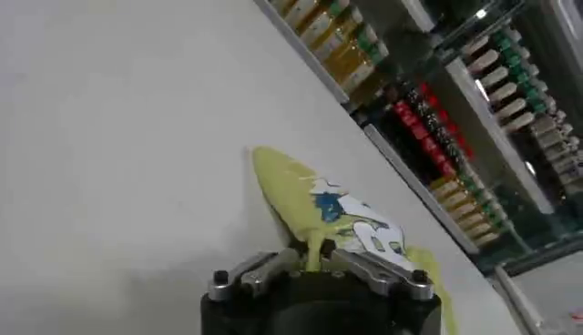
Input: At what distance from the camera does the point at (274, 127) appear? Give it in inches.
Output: Around 13 in.
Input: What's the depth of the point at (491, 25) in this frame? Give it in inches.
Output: Around 34 in.
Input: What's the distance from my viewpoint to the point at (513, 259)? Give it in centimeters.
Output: Around 132 cm.
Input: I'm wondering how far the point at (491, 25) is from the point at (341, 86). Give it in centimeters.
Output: Around 48 cm.
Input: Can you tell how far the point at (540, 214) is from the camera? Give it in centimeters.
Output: Around 136 cm.
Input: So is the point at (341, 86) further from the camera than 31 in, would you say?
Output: Yes.
